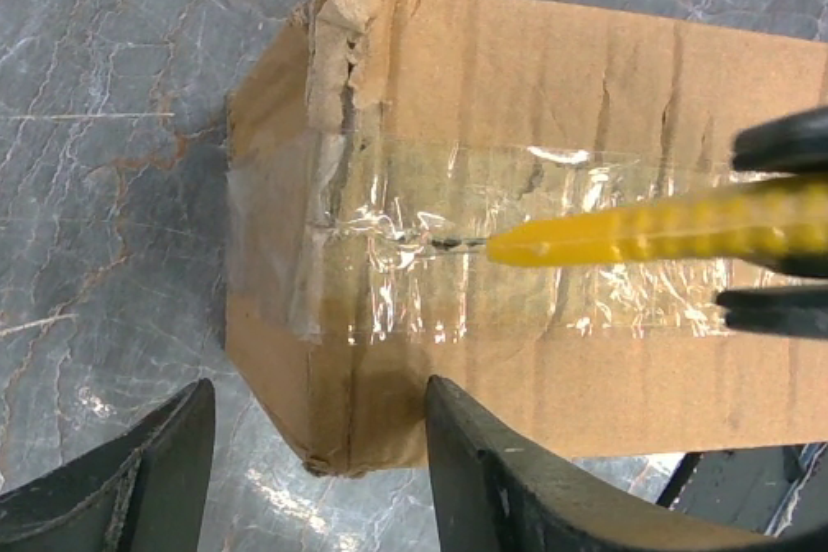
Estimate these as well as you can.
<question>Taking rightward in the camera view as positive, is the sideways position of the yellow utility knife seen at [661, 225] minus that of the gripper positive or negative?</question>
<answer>positive</answer>
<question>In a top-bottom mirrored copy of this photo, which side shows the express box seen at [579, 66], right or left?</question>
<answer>right</answer>
